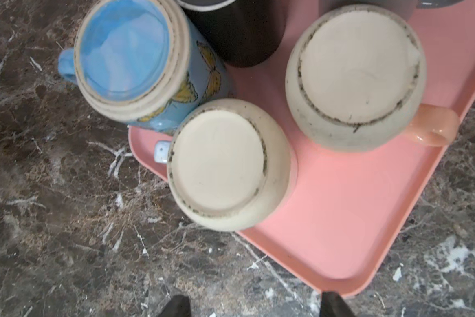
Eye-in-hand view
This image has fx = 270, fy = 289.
Does the left side of the frame lie nearer to the pink tray at pixel (330, 233) than the right side does?
Answer:
no
If the robot was trying to centre the cream mug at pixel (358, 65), did its aim overshoot to the right?
Answer:
no
Taking max over x of the image's centre point and the cream mug, which would be picked, the centre or the object?
Answer:
the object
